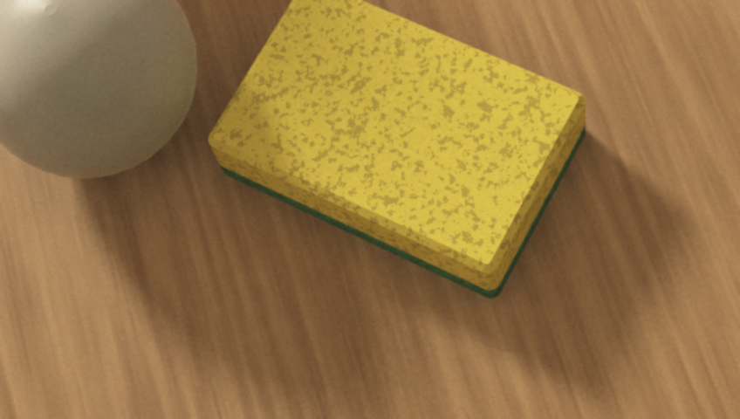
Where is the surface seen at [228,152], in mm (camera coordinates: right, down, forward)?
(-41, -17, 490)

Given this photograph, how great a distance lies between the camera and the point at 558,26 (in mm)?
518

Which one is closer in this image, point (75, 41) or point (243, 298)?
point (75, 41)

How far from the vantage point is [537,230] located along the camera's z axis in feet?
1.617

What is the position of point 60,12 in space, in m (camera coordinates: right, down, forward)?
(-0.085, -0.054, 0.463)

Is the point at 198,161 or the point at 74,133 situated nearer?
the point at 74,133

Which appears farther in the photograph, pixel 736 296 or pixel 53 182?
pixel 53 182

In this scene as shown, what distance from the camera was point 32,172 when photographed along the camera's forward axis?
52.0 cm

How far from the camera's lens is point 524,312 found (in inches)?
19.04

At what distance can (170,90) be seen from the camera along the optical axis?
1.567 ft

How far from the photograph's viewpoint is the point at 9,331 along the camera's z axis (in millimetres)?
501

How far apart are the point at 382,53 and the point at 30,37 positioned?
10.2 cm

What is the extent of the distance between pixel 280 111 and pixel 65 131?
0.209ft

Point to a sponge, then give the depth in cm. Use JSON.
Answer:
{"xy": [401, 138], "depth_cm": 48.3}

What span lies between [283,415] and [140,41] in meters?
0.114

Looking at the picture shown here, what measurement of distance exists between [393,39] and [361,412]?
0.361 feet

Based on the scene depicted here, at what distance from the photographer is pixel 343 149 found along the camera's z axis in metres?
0.484

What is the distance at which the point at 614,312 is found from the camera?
48.0 centimetres
